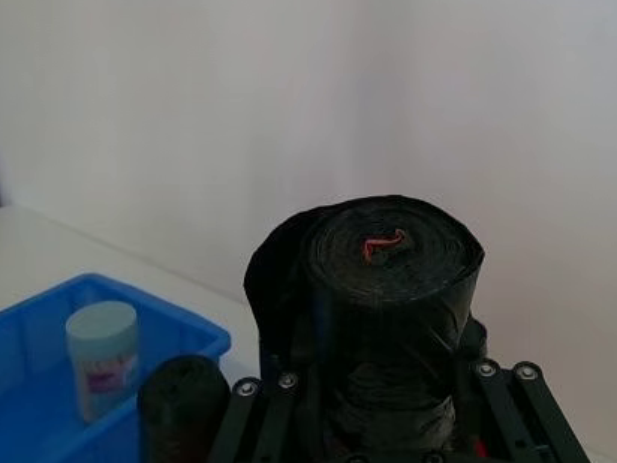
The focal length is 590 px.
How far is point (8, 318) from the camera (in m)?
0.461
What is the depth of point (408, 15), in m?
0.445
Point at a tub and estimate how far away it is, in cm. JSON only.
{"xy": [104, 355], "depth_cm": 42.6}
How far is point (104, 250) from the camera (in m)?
0.702
